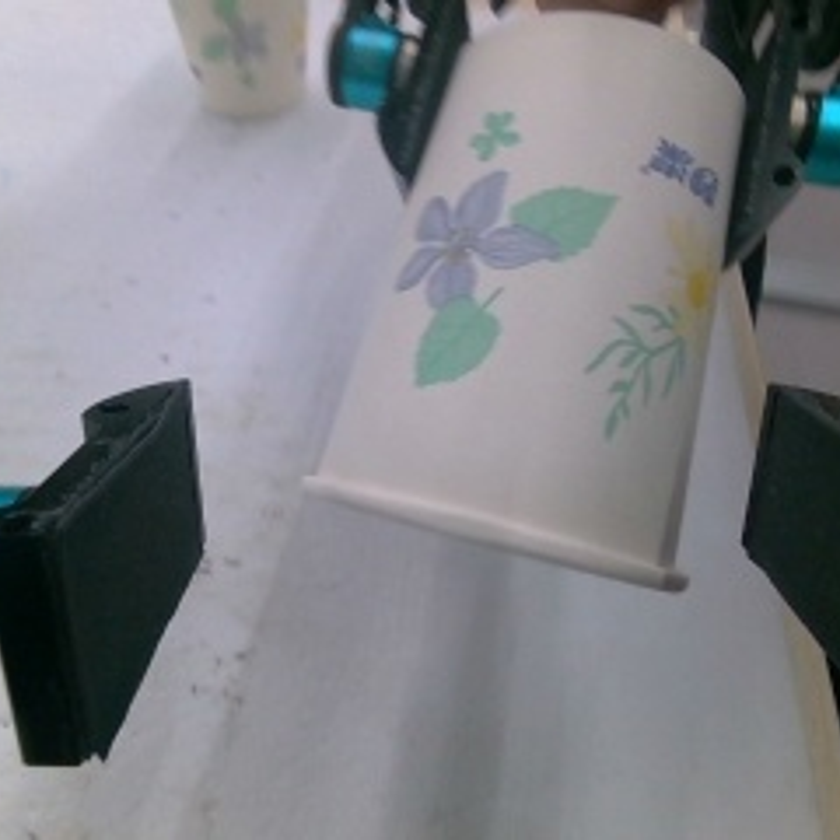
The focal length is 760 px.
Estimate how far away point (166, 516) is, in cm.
9.4
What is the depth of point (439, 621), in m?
0.204
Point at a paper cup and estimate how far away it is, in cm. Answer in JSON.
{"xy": [512, 439], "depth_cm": 10.6}
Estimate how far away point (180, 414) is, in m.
0.100
